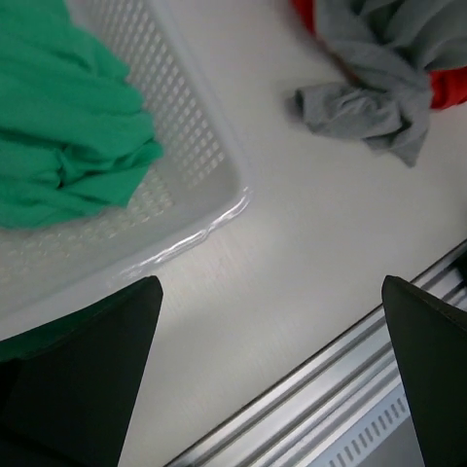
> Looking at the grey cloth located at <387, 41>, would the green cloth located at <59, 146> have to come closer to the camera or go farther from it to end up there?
farther
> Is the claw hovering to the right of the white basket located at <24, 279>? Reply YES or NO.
YES.
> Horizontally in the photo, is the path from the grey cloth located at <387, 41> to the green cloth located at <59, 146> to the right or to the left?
left
